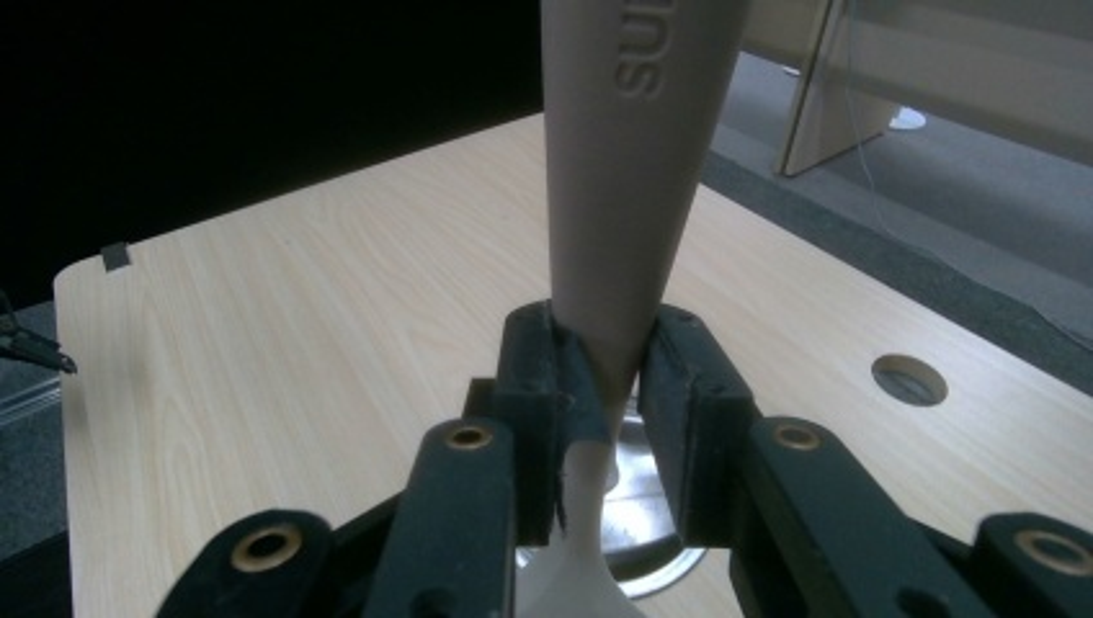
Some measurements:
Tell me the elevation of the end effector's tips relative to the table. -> I'd estimate 0.240 m.
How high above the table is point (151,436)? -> It's 0.000 m up.
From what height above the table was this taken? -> It's 0.321 m up.
